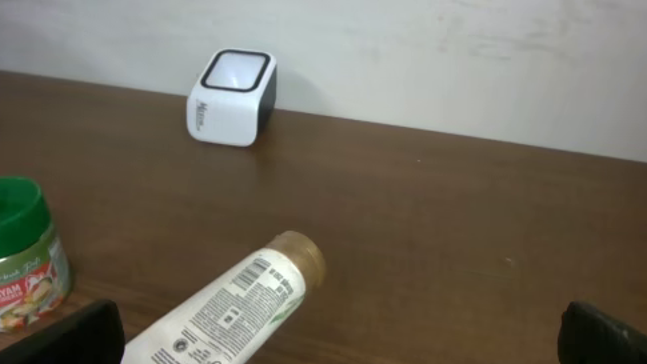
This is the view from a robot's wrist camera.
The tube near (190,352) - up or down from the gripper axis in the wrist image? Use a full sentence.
In the gripper's camera frame, the direction toward the tube near (190,352) is down.
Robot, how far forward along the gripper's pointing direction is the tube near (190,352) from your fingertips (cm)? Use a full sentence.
The forward offset of the tube near (190,352) from the gripper's fingertips along the approach axis is 10 centimeters.
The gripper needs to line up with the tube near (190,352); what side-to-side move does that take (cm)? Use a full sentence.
To be in line with the tube near (190,352), the fingertips should slide 8 centimeters to the left.
